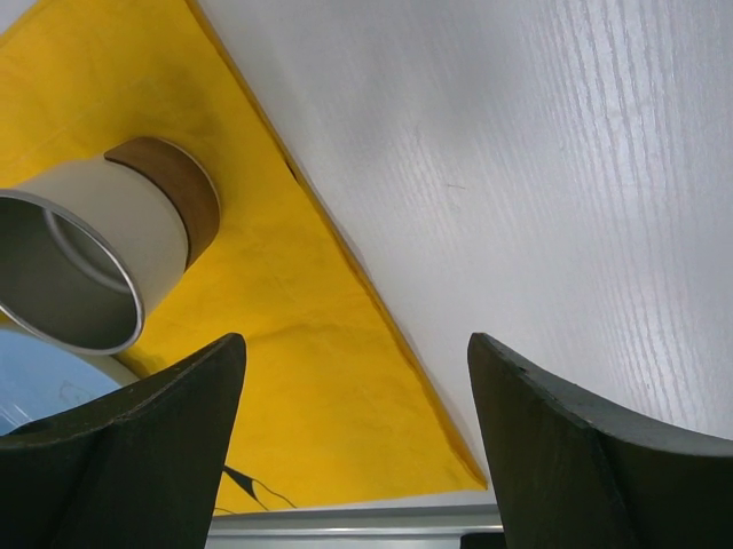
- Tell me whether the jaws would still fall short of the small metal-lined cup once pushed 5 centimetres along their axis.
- No
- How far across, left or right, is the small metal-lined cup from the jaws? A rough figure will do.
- Left 9 centimetres
